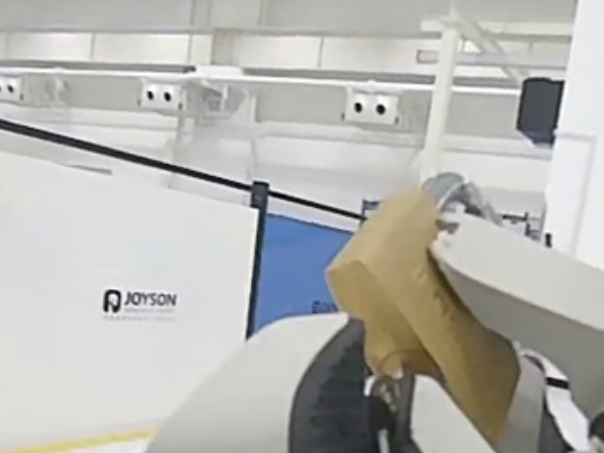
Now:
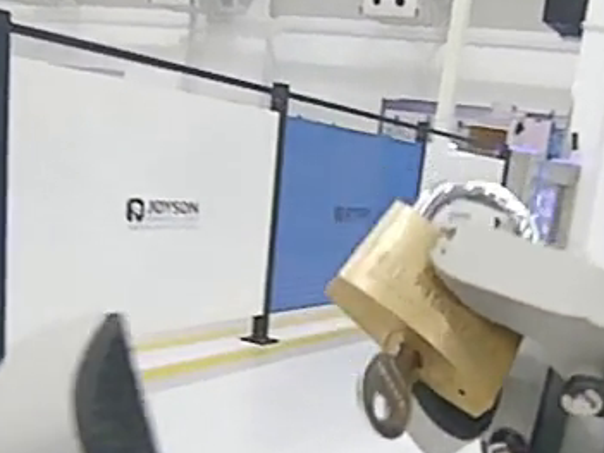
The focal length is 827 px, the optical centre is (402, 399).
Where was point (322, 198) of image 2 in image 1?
[300, 293]
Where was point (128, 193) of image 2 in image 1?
[106, 284]
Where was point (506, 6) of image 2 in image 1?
[481, 115]
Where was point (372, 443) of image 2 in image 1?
out of view
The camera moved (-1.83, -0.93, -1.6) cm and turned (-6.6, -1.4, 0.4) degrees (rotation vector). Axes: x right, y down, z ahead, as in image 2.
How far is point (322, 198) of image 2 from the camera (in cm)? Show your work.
Same point in image 1: (300, 293)
Lens distortion: small
Corrected for the turn = (300, 293) rotated by (6.6, 1.4, -0.4) degrees = (317, 195)
Disparity in x = 317 − 322 = -5 px, too small to triangulate
Depth by eye ≈ 402.9 cm
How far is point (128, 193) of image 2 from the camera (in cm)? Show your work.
Same point in image 1: (106, 284)
Lens distortion: small
Corrected for the turn = (106, 284) rotated by (6.6, 1.4, -0.4) degrees = (121, 188)
Disparity in x = 121 − 128 = -7 px, too small to triangulate
Depth by eye ≈ 295.1 cm
